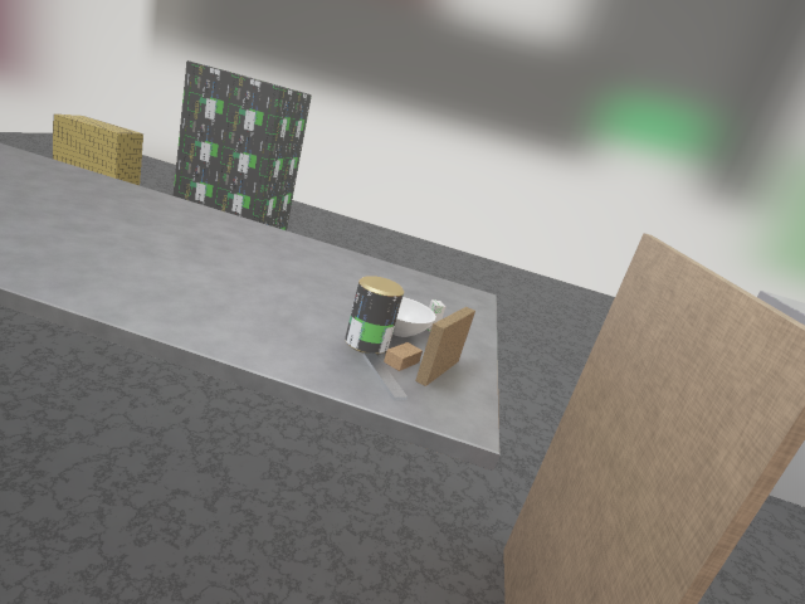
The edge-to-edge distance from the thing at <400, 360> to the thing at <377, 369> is 0.009 m.
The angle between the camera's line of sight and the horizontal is 20°.
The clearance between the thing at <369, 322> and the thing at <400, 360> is 0.016 m.
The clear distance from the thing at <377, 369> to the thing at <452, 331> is 0.038 m.
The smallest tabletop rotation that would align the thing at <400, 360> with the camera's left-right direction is 53°.
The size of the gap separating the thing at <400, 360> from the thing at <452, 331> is 0.024 m.
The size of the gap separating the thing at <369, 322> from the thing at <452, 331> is 0.076 m.
